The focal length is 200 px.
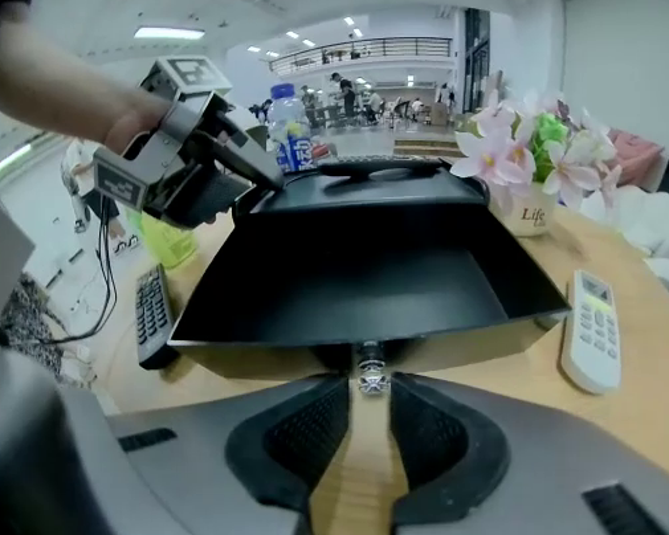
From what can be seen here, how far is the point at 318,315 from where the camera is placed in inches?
6.34

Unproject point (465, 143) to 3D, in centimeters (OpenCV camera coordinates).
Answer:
(12.7, -12.7, 15.6)

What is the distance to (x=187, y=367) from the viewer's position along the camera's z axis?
15.2 cm

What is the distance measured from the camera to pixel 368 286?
0.579 feet

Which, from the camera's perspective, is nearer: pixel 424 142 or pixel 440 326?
pixel 440 326

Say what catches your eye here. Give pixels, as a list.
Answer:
- small metal knob [368, 379]

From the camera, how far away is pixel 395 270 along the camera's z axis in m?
0.185

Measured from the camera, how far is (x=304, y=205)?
0.175 m

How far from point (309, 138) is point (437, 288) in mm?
315

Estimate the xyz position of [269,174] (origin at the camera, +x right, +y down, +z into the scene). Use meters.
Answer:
(-0.071, -0.099, 0.201)

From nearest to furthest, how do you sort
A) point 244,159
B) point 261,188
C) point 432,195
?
point 432,195 → point 244,159 → point 261,188

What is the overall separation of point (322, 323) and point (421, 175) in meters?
0.189

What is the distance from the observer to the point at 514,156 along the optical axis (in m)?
0.131

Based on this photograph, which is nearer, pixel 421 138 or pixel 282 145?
pixel 282 145

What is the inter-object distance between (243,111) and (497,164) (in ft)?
6.876

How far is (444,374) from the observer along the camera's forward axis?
109 mm

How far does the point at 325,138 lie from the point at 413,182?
414.5 centimetres

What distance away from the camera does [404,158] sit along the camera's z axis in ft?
0.705
